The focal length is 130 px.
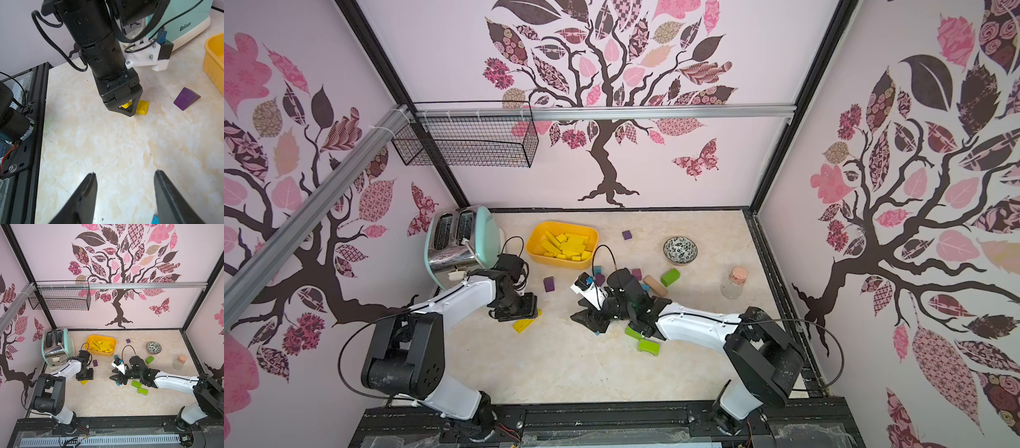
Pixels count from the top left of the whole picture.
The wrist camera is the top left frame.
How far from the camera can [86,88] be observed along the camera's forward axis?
0.40 meters

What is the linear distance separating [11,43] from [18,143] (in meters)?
0.37

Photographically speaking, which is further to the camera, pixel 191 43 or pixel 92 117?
pixel 191 43

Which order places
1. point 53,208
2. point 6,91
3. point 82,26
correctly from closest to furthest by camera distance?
point 82,26 < point 53,208 < point 6,91

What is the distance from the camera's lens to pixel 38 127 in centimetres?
36.3

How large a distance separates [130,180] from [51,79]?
0.42 metres

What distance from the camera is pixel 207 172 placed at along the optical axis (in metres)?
0.20

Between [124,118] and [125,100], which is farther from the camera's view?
[124,118]

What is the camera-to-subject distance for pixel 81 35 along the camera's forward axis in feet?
0.51

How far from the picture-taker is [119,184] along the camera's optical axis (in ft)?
0.75

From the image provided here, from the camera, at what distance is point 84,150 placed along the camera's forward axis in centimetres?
28.6

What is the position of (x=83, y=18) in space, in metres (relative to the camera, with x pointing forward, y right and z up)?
(0.143, -0.031, 0.098)

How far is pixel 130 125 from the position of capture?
284mm

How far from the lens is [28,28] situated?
1.536ft

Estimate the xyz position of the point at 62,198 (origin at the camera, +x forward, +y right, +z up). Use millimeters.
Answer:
(247, -88, -147)

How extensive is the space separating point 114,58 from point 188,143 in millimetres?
198

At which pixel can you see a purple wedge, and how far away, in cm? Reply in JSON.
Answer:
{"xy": [186, 98], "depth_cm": 25.8}

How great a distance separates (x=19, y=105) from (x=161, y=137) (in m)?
0.37
